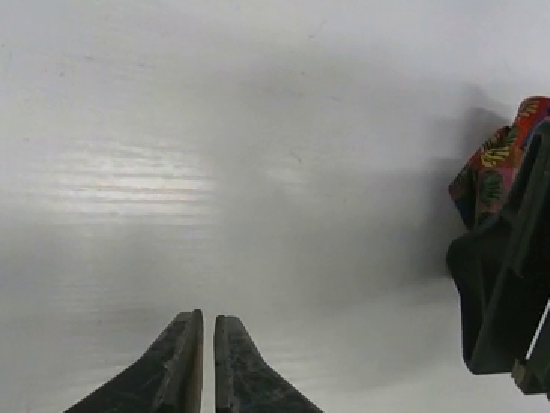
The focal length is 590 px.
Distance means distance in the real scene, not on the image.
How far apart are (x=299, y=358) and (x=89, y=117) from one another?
129mm

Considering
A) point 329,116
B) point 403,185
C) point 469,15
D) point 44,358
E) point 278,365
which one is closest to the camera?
point 44,358

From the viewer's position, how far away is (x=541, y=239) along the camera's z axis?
0.190 meters

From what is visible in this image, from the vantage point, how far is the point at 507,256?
202 mm

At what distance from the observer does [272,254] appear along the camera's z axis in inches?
9.50

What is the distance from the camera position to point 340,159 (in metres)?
0.263

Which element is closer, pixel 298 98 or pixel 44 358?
pixel 44 358

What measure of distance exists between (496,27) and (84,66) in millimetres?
223

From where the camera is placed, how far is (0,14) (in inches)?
7.42

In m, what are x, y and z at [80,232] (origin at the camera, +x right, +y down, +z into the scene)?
(-0.067, 0.009, 0.198)

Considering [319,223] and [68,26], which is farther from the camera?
[319,223]

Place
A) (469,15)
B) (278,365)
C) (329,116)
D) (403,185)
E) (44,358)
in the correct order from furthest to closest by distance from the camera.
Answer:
1. (469,15)
2. (403,185)
3. (329,116)
4. (278,365)
5. (44,358)

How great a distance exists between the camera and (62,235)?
19.5 cm

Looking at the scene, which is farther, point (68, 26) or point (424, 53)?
point (424, 53)

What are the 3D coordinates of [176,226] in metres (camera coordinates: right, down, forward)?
(-0.037, 0.007, 0.218)

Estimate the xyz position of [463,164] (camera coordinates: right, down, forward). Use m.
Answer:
(0.094, -0.021, 0.307)

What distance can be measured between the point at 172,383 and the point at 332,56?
0.199 meters

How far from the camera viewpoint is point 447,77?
0.992 feet

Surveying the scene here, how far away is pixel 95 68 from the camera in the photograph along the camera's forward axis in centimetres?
20.5

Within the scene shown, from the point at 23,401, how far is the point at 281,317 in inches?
4.16

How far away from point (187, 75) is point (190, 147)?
0.027m

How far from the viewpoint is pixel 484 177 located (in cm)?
28.7

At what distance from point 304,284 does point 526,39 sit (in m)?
0.196
